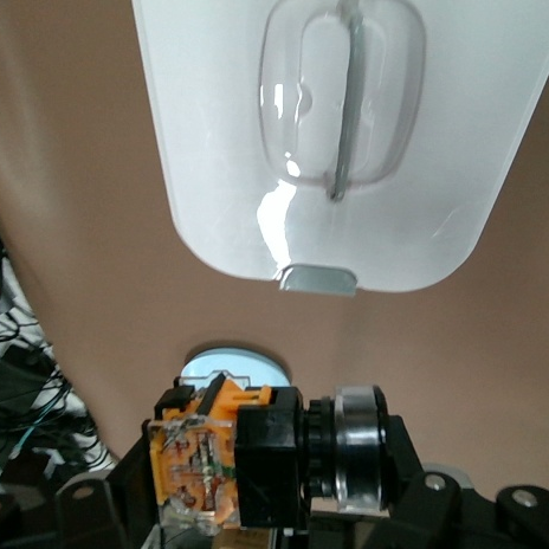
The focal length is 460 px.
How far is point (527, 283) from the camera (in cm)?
58.2
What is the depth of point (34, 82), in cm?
44.3
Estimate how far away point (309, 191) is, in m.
0.325
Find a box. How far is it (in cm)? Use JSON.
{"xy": [221, 98], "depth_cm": 28.2}
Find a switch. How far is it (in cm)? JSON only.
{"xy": [264, 456], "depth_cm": 12.0}
